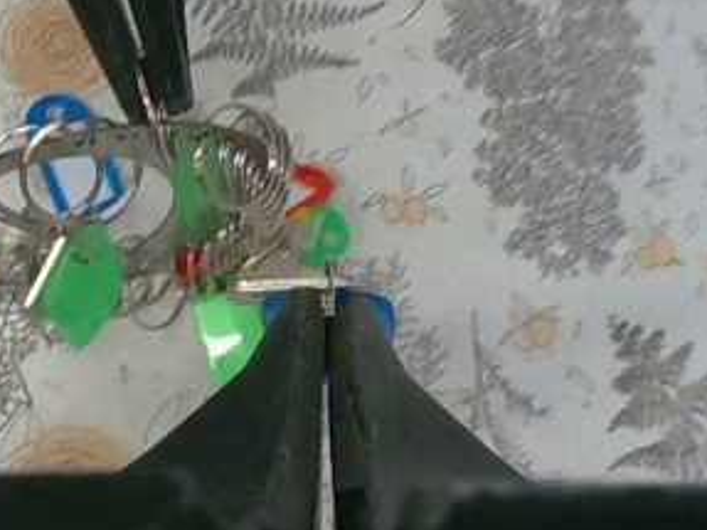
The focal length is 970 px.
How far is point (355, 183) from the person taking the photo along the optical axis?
0.335 m

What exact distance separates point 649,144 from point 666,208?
2.6 centimetres

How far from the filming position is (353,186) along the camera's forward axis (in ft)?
1.098

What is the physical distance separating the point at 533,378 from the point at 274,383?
240 mm

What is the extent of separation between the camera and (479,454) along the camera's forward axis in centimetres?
8.7

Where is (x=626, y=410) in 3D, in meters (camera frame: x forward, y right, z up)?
(0.339, 0.094, -0.050)

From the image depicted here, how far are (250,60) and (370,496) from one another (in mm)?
279

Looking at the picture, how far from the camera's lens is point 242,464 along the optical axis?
8.4 cm

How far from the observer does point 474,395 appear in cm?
32.6

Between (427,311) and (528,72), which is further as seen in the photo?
(528,72)

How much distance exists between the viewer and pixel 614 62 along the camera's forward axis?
375mm

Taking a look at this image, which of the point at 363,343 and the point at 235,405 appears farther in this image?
the point at 363,343

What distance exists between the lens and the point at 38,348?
0.971 ft

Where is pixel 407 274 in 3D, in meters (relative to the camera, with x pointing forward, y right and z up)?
(0.331, 0.018, -0.003)

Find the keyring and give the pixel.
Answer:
(136, 168)

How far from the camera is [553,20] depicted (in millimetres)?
373

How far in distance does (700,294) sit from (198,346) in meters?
0.184

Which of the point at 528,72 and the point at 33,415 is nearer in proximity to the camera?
the point at 33,415
